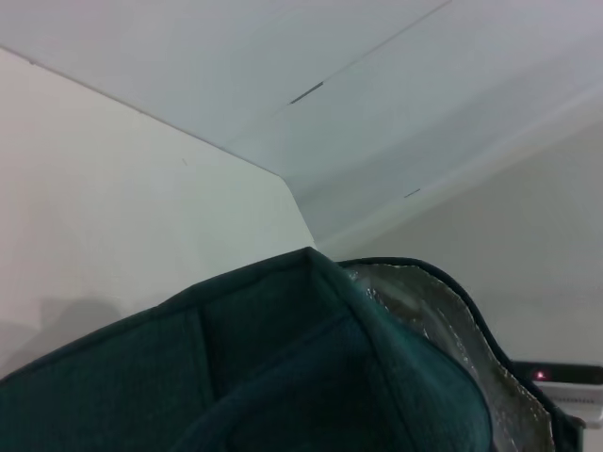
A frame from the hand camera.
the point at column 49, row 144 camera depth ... 39.5 centimeters
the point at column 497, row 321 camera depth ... 155.3 centimeters
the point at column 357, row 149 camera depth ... 88.7 centimeters
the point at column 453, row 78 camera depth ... 77.7 centimeters
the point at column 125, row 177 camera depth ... 46.6 centimeters
